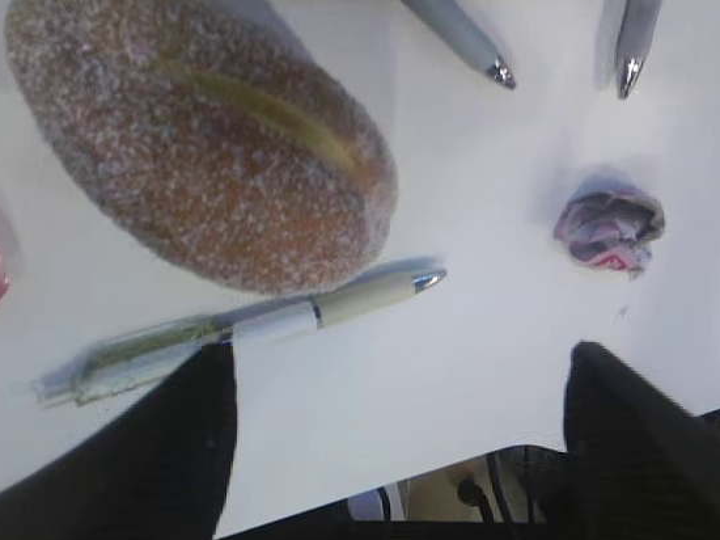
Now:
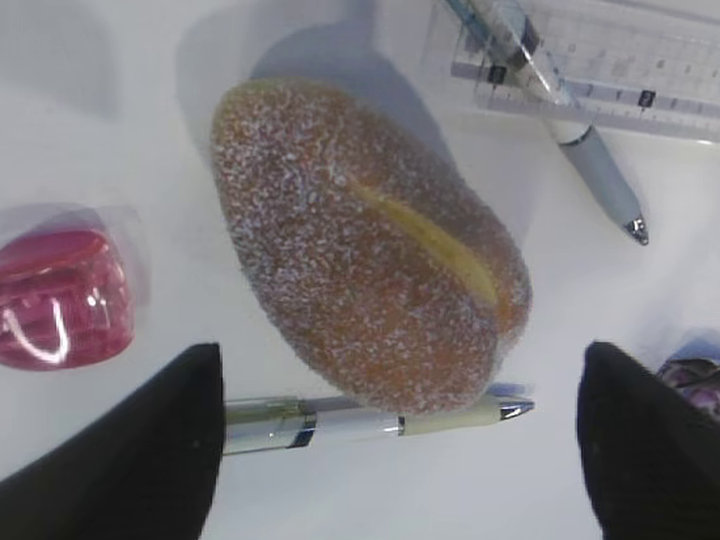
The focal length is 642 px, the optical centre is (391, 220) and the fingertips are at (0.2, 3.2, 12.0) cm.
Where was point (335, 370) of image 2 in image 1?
[193, 259]
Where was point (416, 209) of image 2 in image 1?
[228, 73]
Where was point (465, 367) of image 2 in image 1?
[330, 231]
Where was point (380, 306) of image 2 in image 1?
[214, 181]
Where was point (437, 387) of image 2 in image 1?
[306, 255]
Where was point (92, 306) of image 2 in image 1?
out of view
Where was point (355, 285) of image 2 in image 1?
[182, 164]
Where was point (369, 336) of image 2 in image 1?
[214, 215]
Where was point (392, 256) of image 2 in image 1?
[214, 128]
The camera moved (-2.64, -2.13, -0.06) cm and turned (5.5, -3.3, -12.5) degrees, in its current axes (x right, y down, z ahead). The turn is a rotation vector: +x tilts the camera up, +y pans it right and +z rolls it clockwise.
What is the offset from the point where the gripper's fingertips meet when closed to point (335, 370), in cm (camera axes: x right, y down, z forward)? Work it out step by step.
Same point in image 1: (193, 259)
Lens distortion: small
With the camera's turn undone = (193, 259) rotated by (-5.5, 3.3, 12.5) degrees = (221, 280)
Parallax in x = 221 − 335 = -114 px
Pixels from centre = 221 − 391 = -170 px
Depth = (focal length × move right − pixels from centre × move ahead) / parallax = (642 × (-2.64) − (-170) × (-0.06)) / (-114) = (-1694.88 − 10.2) / (-114) = -1705.08 / (-114) = 15.0 cm
Right of the camera = (x − centre x) × depth / focal length = (335 − 391) × 15.0 / 642 = -1.3 cm
Down from the camera = (y − centre y) × depth / focal length = (370 − 220) × 15.0 / 642 = 3.5 cm
Offset = (right, down, depth) − fingertips = (-1.3, 3.5, 15.0) − (0.2, 3.2, 12.0) = (-1.5, 0.3, 3.0) cm
Between the fingers? no
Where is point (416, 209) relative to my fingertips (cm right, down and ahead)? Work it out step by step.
Same point in image 1: (228, 73)
Lens distortion: small
With the camera's turn undone = (228, 73) rotated by (-5.5, 3.3, 12.5) degrees = (297, 111)
Parallax in x = 297 − 416 = -119 px
Pixels from centre = 297 − 391 = -94 px
Depth = (focal length × move right − pixels from centre × move ahead) / parallax = (642 × (-2.64) − (-94) × (-0.06)) / (-119) = (-1694.88 − 5.64) / (-119) = -1700.52 / (-119) = 14.3 cm
Right of the camera = (x − centre x) × depth / focal length = (416 − 391) × 14.3 / 642 = 0.6 cm
Down from the camera = (y − centre y) × depth / focal length = (209 − 220) × 14.3 / 642 = -0.2 cm
Offset = (right, down, depth) − fingertips = (0.6, -0.2, 14.3) − (0.2, 3.2, 12.0) = (0.4, -3.4, 2.3) cm
Between the fingers? no
